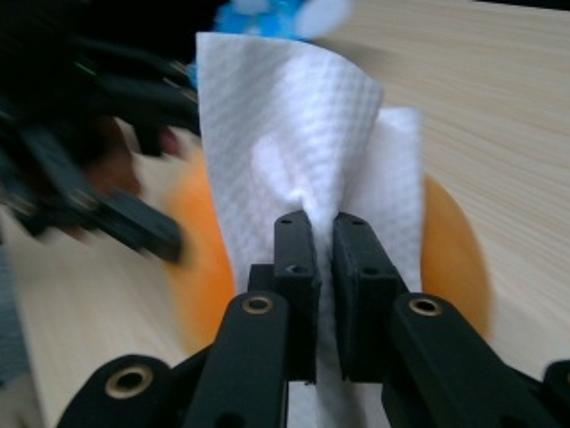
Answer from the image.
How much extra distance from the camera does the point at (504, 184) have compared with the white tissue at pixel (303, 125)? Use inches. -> ~6.6 inches
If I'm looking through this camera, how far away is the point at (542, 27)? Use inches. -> ~16.1 inches
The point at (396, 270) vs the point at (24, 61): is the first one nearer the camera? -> yes
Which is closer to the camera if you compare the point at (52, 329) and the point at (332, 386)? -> the point at (332, 386)
